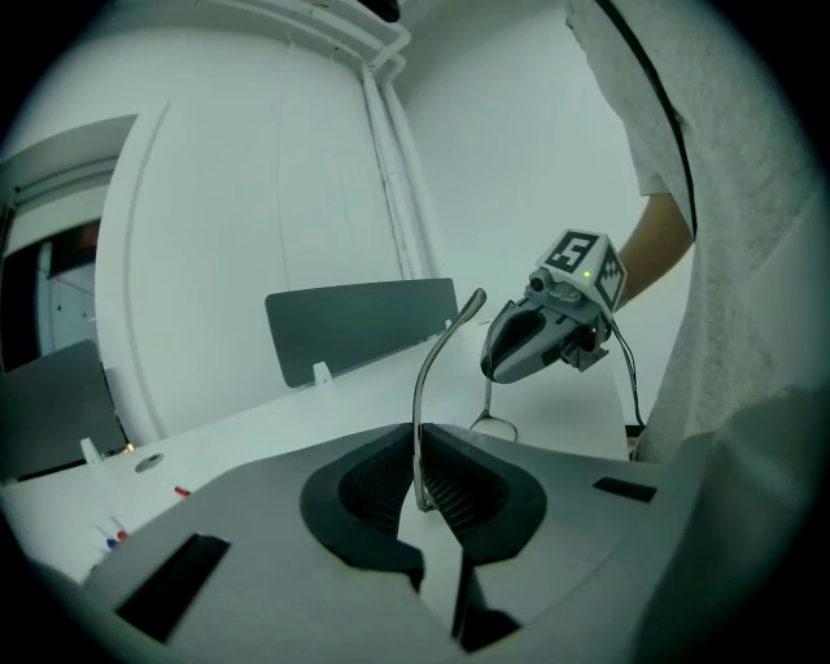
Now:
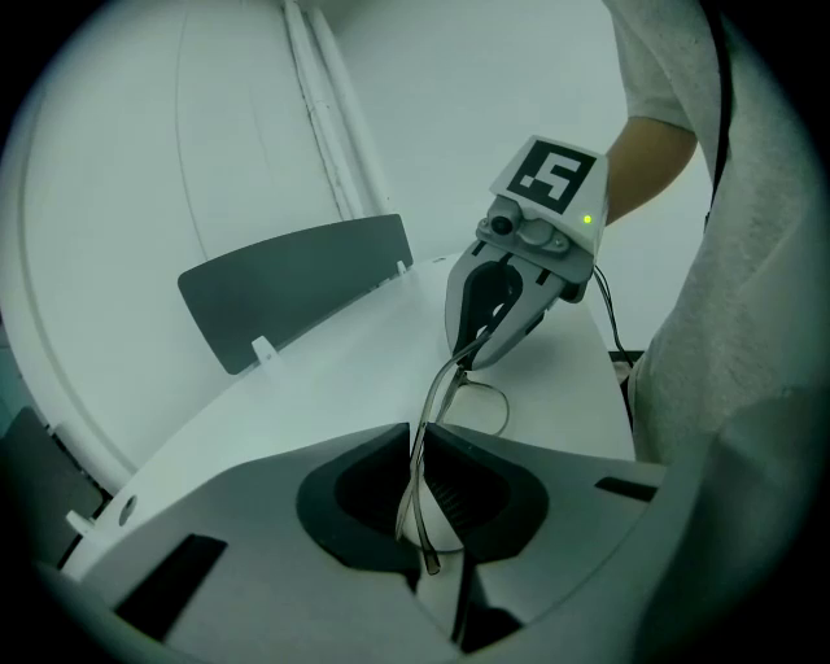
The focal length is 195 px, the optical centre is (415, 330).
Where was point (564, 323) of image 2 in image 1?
[588, 385]
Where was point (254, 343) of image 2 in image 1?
[315, 366]
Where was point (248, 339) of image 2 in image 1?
[311, 361]
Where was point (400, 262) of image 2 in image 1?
[448, 320]
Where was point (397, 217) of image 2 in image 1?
[450, 280]
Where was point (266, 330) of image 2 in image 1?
[327, 357]
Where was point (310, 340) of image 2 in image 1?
[361, 374]
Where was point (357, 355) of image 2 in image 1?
[404, 391]
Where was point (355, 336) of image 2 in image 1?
[403, 377]
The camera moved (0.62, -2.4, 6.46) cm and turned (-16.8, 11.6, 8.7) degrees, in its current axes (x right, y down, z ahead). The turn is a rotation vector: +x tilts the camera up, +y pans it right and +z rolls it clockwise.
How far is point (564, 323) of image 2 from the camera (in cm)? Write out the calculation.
Same point in image 1: (588, 385)
Lens distortion: too large to triangulate
Depth ≈ 21.7 cm
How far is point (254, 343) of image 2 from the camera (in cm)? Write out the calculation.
Same point in image 1: (315, 366)
Lens distortion: too large to triangulate
Depth ≈ 36.6 cm
